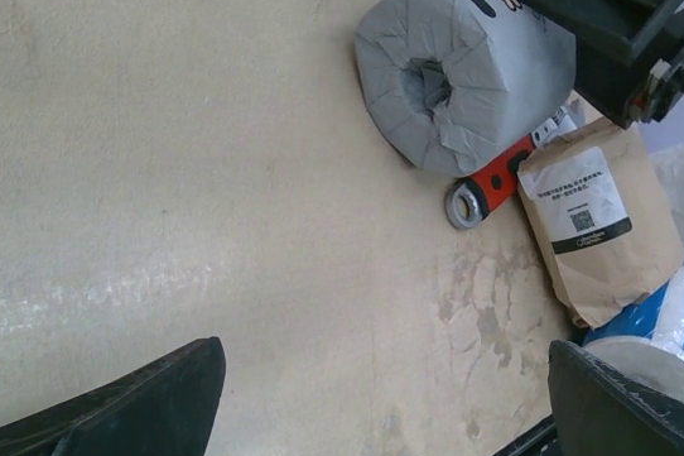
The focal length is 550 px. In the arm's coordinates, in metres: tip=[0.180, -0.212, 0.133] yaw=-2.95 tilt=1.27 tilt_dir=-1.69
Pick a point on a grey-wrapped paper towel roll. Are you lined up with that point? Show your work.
Grey-wrapped paper towel roll: pixel (465, 58)
Going straight down, the gripper lands at: (187, 379)
Offset right in the picture ≈ 0.095 m
Offset up in the picture ≈ 0.171 m
Picture right, in the arm's axes = (cos(yaw), sin(yaw)) = (cos(-2.95), sin(-2.95)) = (-0.982, -0.190)
Picture up, in the arm's axes = (-sin(yaw), cos(yaw)) = (0.190, -0.982)
Move = offset right × picture right + offset up × picture up = 0.095 × (-0.982, -0.190) + 0.171 × (0.190, -0.982) = (-0.061, -0.186) m
Goal = tip + move = (0.180, -0.212) + (-0.061, -0.186) = (0.119, -0.398) m
Distance to move = √((-0.061)² + (-0.186)²) = 0.196 m
Lined up (within 0.02 m)? 0.196 ≥ 0.02, so no
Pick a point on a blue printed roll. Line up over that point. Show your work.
Blue printed roll: pixel (661, 342)
Going straight down, the gripper lands at: (187, 379)
Offset right in the picture ≈ 0.309 m
Offset up in the picture ≈ 0.041 m
Picture right, in the arm's axes = (cos(yaw), sin(yaw)) = (cos(-2.95), sin(-2.95)) = (-0.982, -0.190)
Picture up, in the arm's axes = (-sin(yaw), cos(yaw)) = (0.190, -0.982)
Move = offset right × picture right + offset up × picture up = 0.309 × (-0.982, -0.190) + 0.041 × (0.190, -0.982) = (-0.296, -0.099) m
Goal = tip + move = (0.180, -0.212) + (-0.296, -0.099) = (-0.116, -0.311) m
Distance to move = √((-0.296)² + (-0.099)²) = 0.312 m
Lined up before moving (within 0.02 m)? 0.312 ≥ 0.02, so no
